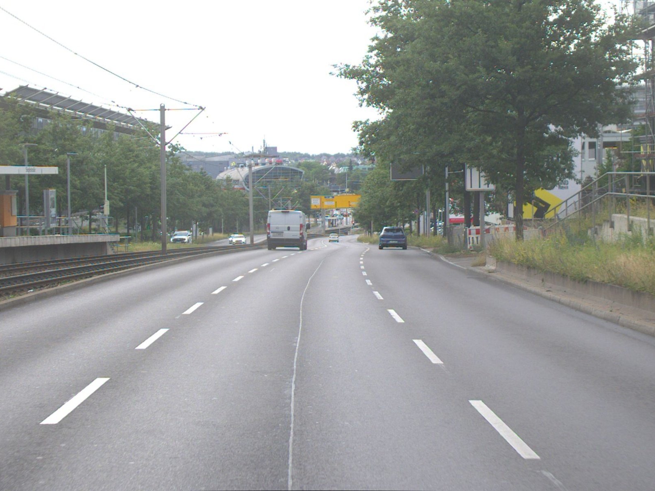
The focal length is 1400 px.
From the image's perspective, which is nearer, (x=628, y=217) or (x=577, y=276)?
(x=577, y=276)

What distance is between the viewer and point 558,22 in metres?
41.8

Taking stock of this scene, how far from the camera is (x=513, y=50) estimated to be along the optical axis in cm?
4085

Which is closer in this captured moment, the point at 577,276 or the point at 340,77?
the point at 577,276

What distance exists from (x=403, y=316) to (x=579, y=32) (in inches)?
861

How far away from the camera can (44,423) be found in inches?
427

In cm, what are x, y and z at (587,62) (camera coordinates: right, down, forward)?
(762, -532, 4128)

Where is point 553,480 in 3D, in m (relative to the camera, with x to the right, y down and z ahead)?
(1.39, 1.44, 8.65)

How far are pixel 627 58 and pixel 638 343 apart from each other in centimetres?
2473

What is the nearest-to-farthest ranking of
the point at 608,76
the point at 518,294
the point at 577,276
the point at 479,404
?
the point at 479,404, the point at 577,276, the point at 518,294, the point at 608,76

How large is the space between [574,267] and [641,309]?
21.2 ft

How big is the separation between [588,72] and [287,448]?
33.5 meters

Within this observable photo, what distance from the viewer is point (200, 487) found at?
8.37 m

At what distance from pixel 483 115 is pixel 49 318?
27777 mm

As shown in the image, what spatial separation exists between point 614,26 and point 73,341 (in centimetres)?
2796

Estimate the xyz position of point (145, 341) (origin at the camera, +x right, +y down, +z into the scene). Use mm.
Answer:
(-2377, 1241, 18309)

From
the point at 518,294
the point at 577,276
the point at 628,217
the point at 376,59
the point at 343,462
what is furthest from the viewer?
the point at 376,59

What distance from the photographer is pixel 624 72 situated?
4221 centimetres

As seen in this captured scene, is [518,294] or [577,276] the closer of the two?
[577,276]

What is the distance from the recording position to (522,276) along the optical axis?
36.8m

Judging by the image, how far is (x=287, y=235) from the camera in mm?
77508

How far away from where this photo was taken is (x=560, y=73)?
135 feet

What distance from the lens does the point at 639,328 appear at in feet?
66.7
